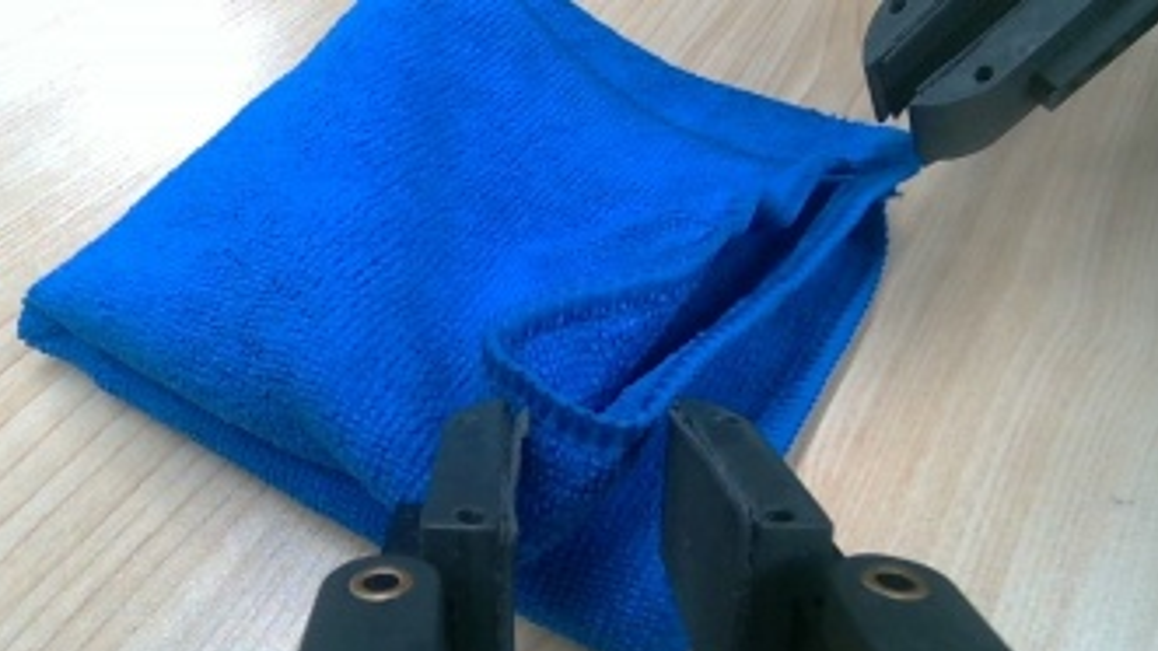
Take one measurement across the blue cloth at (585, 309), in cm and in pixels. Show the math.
Real size ≈ 14.2 cm
Endpoints: (225, 126), (802, 420)
Size in pixels = √((802 − 225)² + (420 − 126)²) = 648 px
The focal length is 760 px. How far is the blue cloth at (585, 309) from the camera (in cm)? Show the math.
Depth = focal length × real size / size in pixels = 760 × 14.2 / 648 = 16.7 cm
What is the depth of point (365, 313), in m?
0.14
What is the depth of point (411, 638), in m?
0.06
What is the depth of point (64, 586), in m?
0.14
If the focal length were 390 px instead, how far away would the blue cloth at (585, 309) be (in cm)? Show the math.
Depth = focal length × real size / size in pixels = 390 × 14.2 / 648 = 8.5 cm
